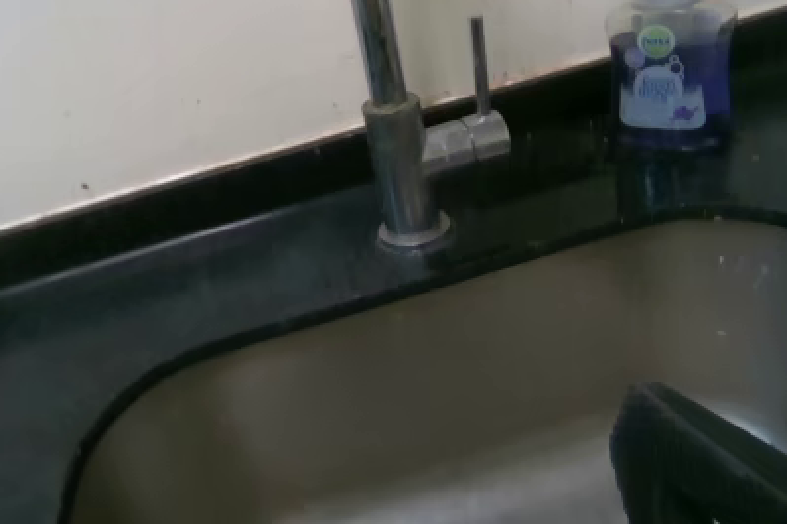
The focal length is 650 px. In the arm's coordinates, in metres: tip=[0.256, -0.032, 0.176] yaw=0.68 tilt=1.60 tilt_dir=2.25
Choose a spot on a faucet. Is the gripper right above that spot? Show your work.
Faucet: at (375, 32)
Spot straight below the gripper: below the image
Gap right in the image ≈ 0.031 m
Gap up in the image ≈ 0.322 m
Image right, in the arm's axes = (cos(yaw), sin(yaw)) = (cos(0.68), sin(0.68)) = (0.778, 0.629)
Image up, in the arm's axes = (-sin(yaw), cos(yaw)) = (-0.629, 0.778)
Move = gap right × image right + gap up × image up = 0.031 × (0.778, 0.629) + 0.322 × (-0.629, 0.778) = (-0.178, 0.270) m
New position = tip + move = (0.256, -0.032) + (-0.178, 0.270) = (0.078, 0.238) m
Distance to move = √((-0.178)² + 0.270²) = 0.323 m
Lined up (within 0.02 m)? 0.323 ≥ 0.02, so no
